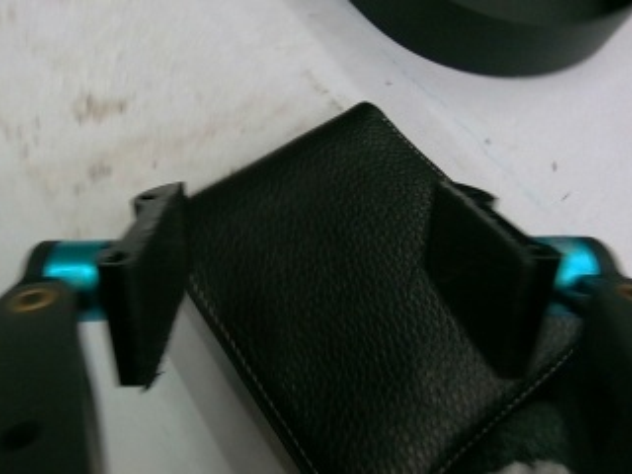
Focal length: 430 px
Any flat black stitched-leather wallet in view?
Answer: yes
